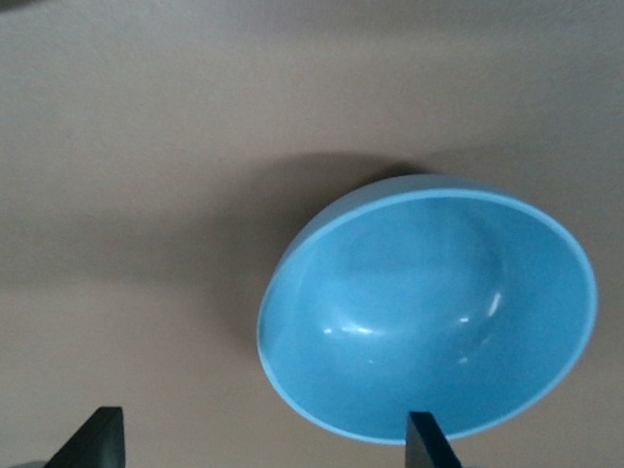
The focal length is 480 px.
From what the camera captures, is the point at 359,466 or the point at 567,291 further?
the point at 359,466

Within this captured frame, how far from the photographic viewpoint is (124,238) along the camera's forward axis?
231mm

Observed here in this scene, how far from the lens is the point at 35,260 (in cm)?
23.6

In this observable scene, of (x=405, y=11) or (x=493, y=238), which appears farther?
(x=493, y=238)

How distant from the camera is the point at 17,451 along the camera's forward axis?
311 millimetres

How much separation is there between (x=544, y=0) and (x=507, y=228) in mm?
89

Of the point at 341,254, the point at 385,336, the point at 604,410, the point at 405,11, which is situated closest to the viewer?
the point at 405,11

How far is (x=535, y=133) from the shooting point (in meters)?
0.211

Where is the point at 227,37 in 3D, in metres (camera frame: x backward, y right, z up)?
(-0.188, -0.033, 0.076)

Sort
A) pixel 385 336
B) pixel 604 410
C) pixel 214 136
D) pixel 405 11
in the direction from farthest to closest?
pixel 604 410 → pixel 385 336 → pixel 214 136 → pixel 405 11

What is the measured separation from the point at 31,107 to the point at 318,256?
0.140 meters

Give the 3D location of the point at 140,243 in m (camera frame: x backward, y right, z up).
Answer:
(-0.233, -0.084, -0.005)

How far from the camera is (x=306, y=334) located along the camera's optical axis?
0.234m

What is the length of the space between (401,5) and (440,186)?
71 millimetres

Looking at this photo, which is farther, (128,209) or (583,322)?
(128,209)

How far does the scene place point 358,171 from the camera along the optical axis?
0.218 m

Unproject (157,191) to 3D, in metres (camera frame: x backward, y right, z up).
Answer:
(-0.219, -0.071, 0.019)

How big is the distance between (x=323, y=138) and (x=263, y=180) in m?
0.033

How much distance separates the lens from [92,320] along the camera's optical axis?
25.6 cm

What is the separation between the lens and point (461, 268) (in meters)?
0.237

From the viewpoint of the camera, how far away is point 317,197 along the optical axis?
22.4 cm

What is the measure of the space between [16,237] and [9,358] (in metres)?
0.087

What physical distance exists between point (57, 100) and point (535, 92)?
0.198 metres
